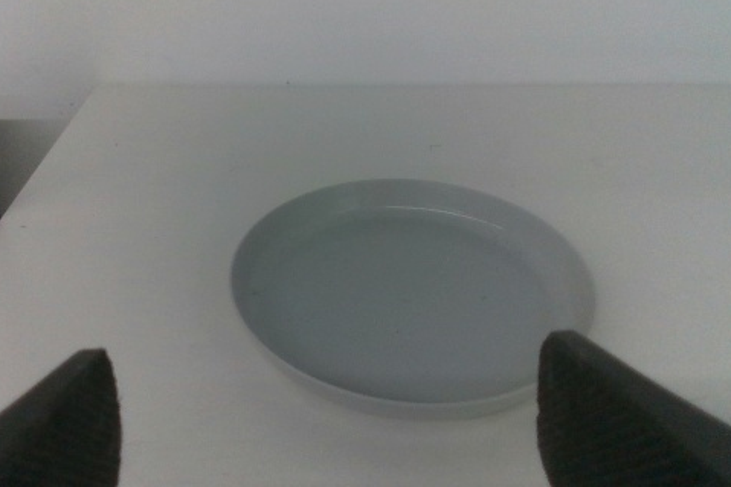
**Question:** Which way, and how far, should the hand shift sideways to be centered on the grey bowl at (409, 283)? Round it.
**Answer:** 2 in right

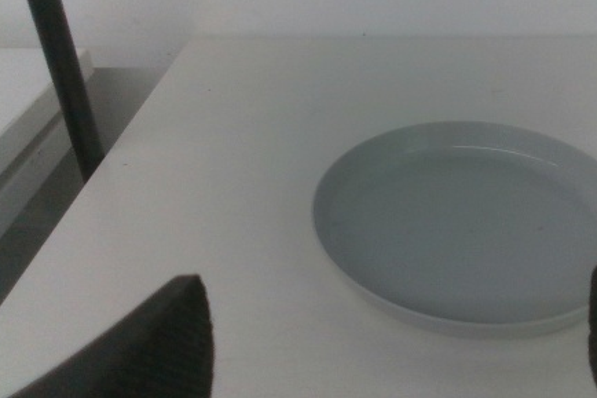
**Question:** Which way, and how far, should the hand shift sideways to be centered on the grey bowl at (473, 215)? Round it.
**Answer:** 2 in right

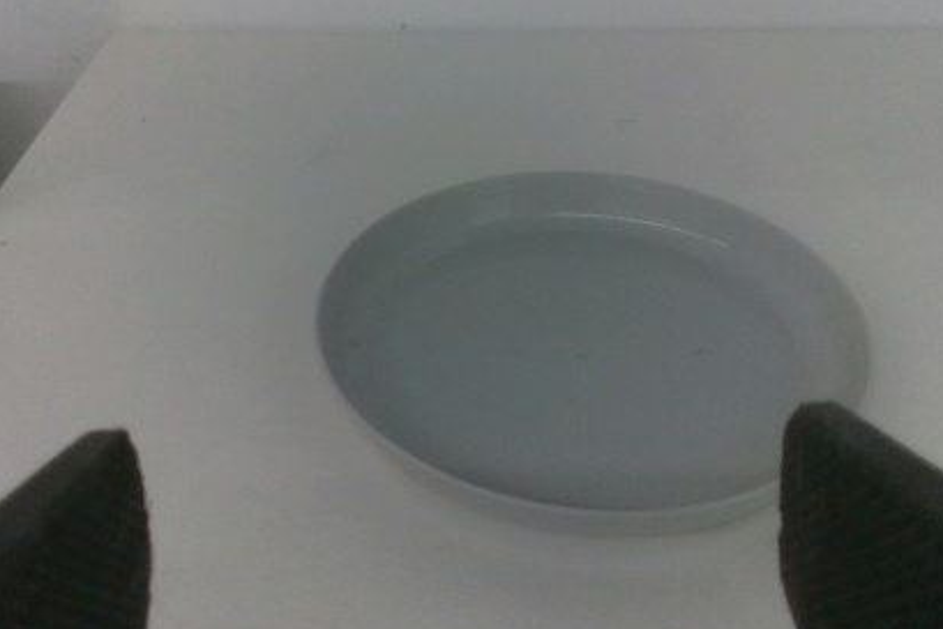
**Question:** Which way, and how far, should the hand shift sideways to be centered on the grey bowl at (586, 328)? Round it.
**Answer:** 2 in right

